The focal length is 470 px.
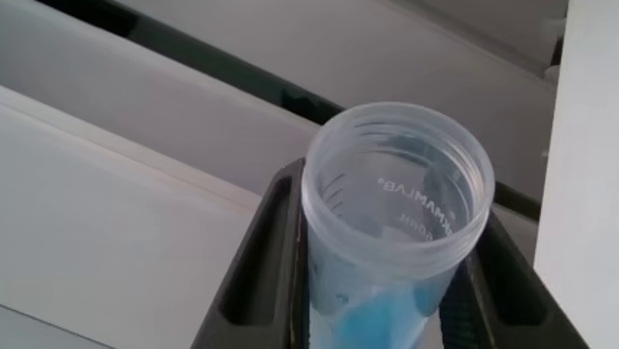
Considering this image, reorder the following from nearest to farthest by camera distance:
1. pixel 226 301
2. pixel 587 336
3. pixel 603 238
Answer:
pixel 226 301, pixel 587 336, pixel 603 238

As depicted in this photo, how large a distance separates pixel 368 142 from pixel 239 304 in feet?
0.15

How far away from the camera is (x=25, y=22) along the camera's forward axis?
3.451 ft

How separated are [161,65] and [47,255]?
0.45m

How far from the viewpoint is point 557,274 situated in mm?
338

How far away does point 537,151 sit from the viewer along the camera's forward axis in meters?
1.56

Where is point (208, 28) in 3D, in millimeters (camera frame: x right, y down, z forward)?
(-303, -442, 1446)

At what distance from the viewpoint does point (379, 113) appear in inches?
4.00

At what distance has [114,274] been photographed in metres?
0.90

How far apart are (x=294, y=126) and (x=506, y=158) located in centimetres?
86.2

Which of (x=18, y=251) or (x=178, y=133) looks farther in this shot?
(x=178, y=133)

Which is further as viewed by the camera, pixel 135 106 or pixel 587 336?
pixel 135 106

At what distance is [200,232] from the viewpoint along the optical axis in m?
0.84

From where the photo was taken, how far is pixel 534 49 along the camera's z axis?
1965mm

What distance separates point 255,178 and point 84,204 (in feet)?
1.22

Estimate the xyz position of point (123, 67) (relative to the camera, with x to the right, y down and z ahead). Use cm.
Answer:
(-40.6, -23.4, 104.6)

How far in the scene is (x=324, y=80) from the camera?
1465mm

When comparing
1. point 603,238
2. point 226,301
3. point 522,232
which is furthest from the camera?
point 522,232

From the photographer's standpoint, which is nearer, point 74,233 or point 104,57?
point 74,233

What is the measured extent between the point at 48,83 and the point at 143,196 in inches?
19.13

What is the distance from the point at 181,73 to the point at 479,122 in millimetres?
985

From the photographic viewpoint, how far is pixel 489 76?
5.143ft

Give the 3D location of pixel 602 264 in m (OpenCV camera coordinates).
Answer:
(0.195, 0.060, 0.300)
